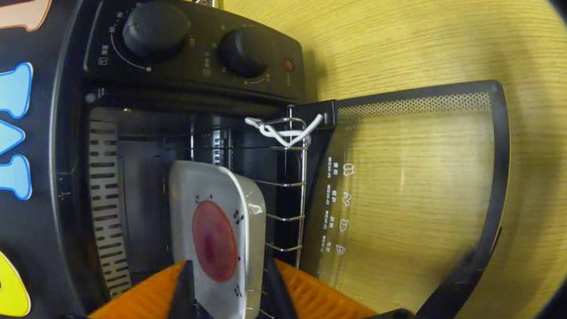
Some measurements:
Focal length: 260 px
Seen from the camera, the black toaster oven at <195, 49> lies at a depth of 12.5 cm.
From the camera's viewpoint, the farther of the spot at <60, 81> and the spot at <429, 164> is the spot at <429, 164>.
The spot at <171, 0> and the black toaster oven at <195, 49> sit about 4.2 cm from each other.
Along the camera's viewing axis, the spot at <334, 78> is 18.5 cm out.
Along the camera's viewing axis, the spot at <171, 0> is 11.1 cm out.
